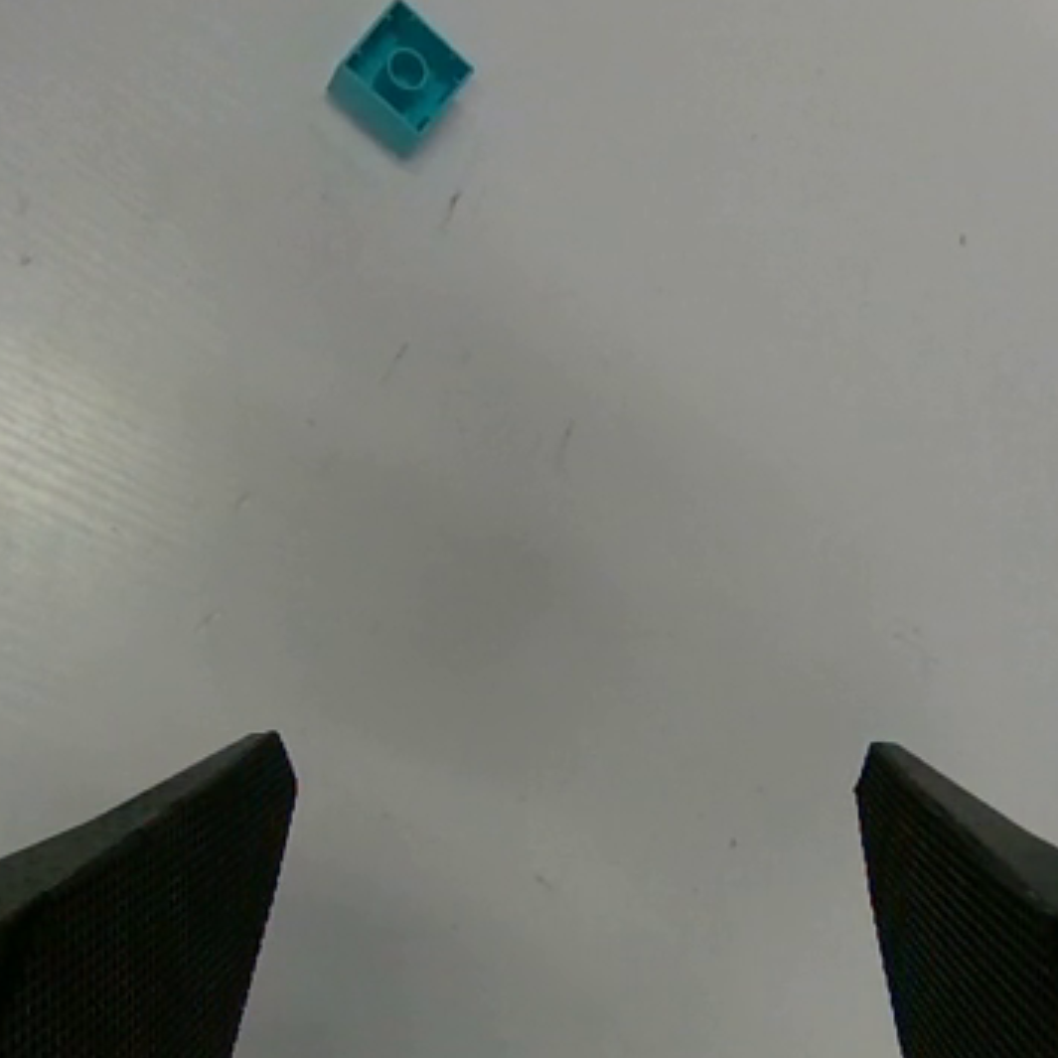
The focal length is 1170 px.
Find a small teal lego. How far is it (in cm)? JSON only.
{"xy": [397, 81], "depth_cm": 35.8}
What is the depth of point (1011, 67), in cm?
49.6
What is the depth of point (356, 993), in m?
0.370
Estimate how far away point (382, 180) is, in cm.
37.5
